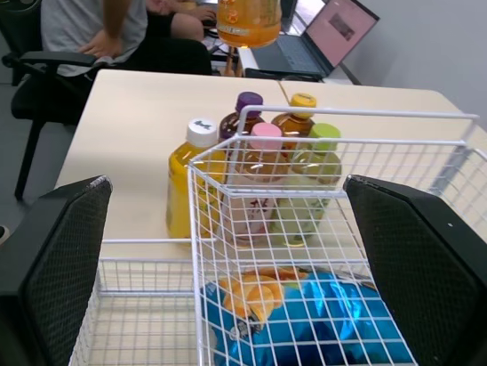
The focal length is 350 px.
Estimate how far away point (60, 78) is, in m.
1.089
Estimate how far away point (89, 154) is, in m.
0.555
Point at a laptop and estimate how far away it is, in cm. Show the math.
Location: (312, 54)
Endpoints: (275, 72), (366, 9)
Apparent span = √((366 - 275)² + (72 - 9)²) = 111 px
Actual span ≈ 39.0 cm
Depth = focal length × actual span / apparent span = 350 × 39.0 / 111 = 123.0 cm
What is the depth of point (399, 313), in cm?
7.6
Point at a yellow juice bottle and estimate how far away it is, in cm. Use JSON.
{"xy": [201, 130], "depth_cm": 36.2}
